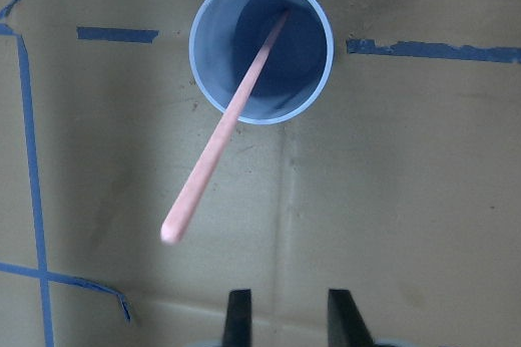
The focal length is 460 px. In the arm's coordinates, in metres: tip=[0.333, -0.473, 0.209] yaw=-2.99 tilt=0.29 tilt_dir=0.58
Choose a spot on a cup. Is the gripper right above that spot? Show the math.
Cup: at (305, 60)
Going straight down, the gripper lands at: (342, 169)
Offset right in the picture ~ -0.029 m
Offset up in the picture ~ 0.084 m
Picture right, in the arm's axes = (cos(yaw), sin(yaw)) = (cos(-2.99), sin(-2.99)) = (-0.989, -0.151)
Picture up, in the arm's axes = (-sin(yaw), cos(yaw)) = (0.151, -0.989)
Move = offset right * picture right + offset up * picture up = -0.029 * (-0.989, -0.151) + 0.084 * (0.151, -0.989) = (0.041, -0.079) m
Goal = tip + move = (0.333, -0.473) + (0.041, -0.079) = (0.374, -0.552) m
Distance to move = sqrt(0.041**2 + (-0.079)**2) = 0.089 m
Lined up (within 0.02 m)? 0.089 >= 0.02, so no
